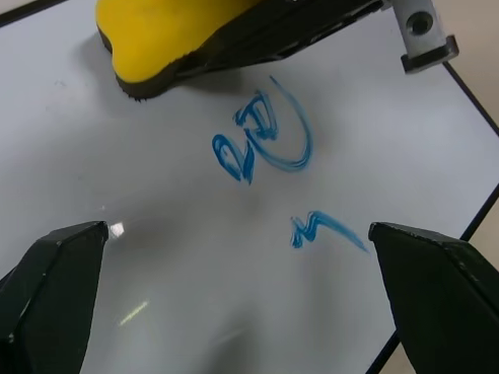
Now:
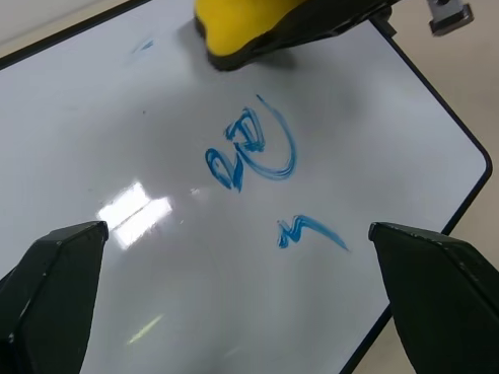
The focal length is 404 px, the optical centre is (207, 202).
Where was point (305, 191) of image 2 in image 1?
[321, 184]
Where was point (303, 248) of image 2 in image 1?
[318, 248]
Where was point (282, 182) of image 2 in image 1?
[297, 174]
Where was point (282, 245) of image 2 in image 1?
[296, 245]
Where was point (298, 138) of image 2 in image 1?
[314, 126]
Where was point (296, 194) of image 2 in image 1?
[312, 187]
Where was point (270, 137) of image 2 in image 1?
[284, 124]
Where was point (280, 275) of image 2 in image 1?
[293, 278]
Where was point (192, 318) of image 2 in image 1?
[195, 326]
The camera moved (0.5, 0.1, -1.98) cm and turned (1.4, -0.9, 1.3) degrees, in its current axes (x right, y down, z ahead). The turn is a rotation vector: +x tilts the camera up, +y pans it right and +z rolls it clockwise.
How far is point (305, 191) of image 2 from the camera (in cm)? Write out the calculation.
In image 1: (321, 184)
Lens distortion: small
Corrected for the turn = (321, 184) rotated by (-1.4, 0.9, -1.3) degrees = (327, 191)
Disparity in x = 327 − 305 = 22 px
Pixels from centre = 327 − 207 = 120 px
Depth = (focal length × move right − pixels from centre × move ahead) / disparity = (404 × 0.5 − 120 × (-1.98)) / 22 = (202 − (-237.6)) / 22 = 439.6 / 22 = 20.0 cm
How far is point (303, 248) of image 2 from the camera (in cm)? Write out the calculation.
In image 1: (318, 248)
Lens distortion: small
Corrected for the turn = (318, 248) rotated by (-1.4, 0.9, -1.3) degrees = (326, 256)
Disparity in x = 326 − 303 = 23 px
Pixels from centre = 326 − 207 = 119 px
Depth = (focal length × move right − pixels from centre × move ahead) / disparity = (404 × 0.5 − 119 × (-1.98)) / 23 = (202 − (-235.62)) / 23 = 437.62 / 23 = 19.0 cm
